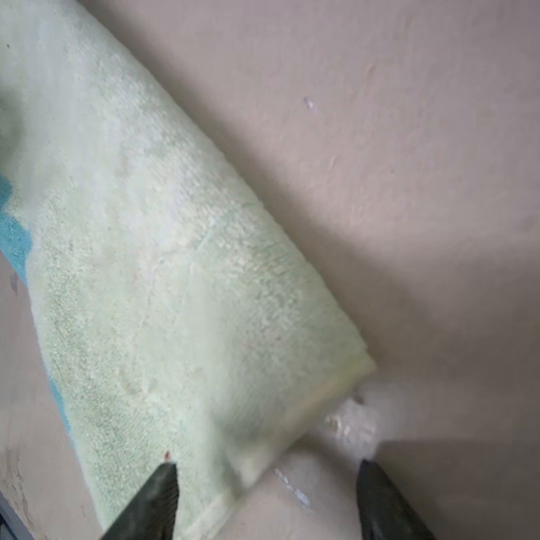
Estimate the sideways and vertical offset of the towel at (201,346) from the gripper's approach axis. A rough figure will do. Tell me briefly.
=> You'd move 2 centimetres left and 3 centimetres up.
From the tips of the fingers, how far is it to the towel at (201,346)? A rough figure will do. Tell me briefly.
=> Approximately 4 centimetres.
